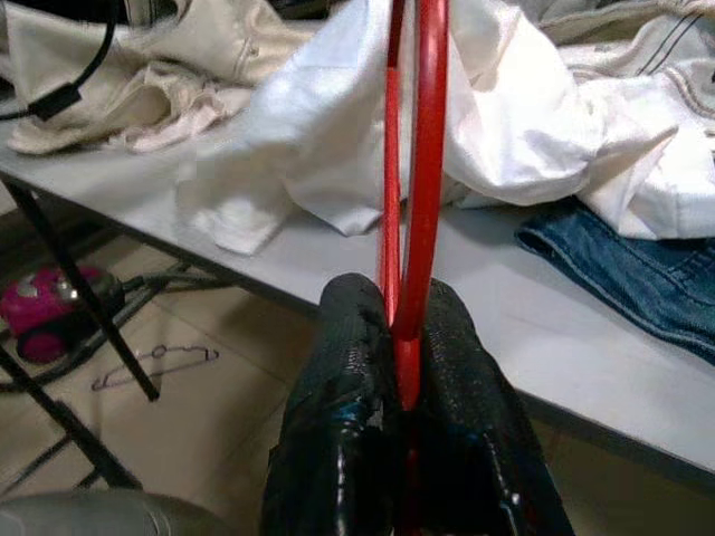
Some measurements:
### Guess how far the spot at (117,130) is from the lens.
A. 48.7cm B. 27.8cm C. 15.8cm
A. 48.7cm

### What's the camera depth reading for the spot at (620,111)?
A. 22.8cm B. 89.1cm C. 56.6cm D. 35.9cm
A. 22.8cm

### Estimate the camera's range to the spot at (440,292).
A. 13.7cm B. 8.0cm C. 23.5cm
B. 8.0cm

### what depth is the spot at (419,327) at
A. 6.9cm B. 47.4cm C. 13.1cm D. 24.9cm
A. 6.9cm

